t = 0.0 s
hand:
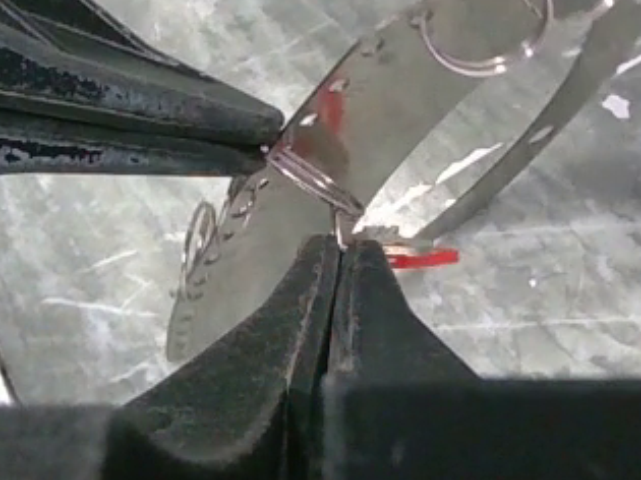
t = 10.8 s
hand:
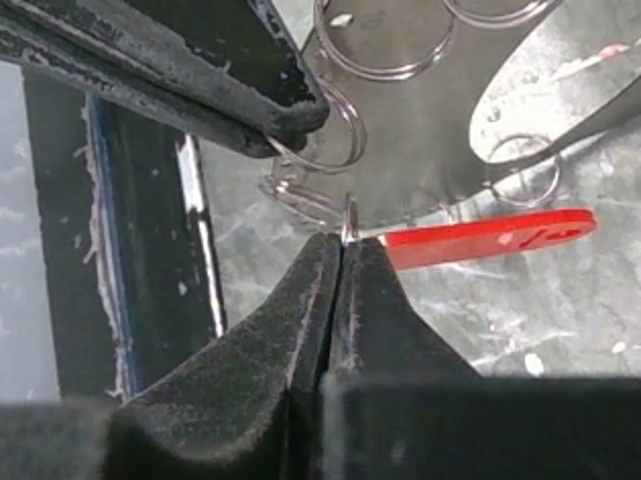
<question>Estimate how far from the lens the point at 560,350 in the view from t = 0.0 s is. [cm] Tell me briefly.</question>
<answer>Roughly 27.4 centimeters.</answer>
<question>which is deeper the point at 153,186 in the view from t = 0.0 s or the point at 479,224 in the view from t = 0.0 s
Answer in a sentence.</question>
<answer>The point at 153,186 in the view from t = 0.0 s is farther.</answer>
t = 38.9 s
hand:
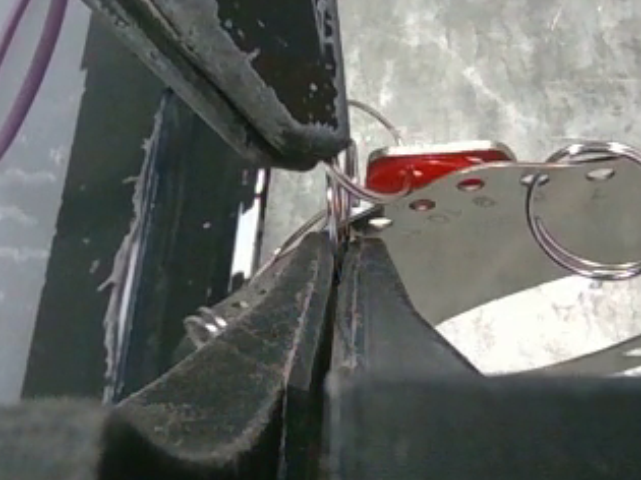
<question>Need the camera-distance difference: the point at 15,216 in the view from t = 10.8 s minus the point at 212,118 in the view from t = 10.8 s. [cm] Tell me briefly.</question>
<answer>33.3 centimeters, approximately.</answer>
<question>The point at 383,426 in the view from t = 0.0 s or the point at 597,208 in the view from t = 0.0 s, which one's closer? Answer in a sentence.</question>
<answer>The point at 383,426 in the view from t = 0.0 s is nearer.</answer>
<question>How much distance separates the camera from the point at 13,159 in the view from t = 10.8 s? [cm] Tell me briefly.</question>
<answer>Looks like 47.4 centimeters.</answer>
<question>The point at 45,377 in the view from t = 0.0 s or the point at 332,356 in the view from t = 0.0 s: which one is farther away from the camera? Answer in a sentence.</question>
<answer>The point at 45,377 in the view from t = 0.0 s is deeper.</answer>
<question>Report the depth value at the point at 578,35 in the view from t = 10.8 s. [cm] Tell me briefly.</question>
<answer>Close to 26.2 centimeters.</answer>
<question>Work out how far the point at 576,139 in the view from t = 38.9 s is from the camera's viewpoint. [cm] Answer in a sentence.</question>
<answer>The point at 576,139 in the view from t = 38.9 s sits about 31.9 centimeters away.</answer>
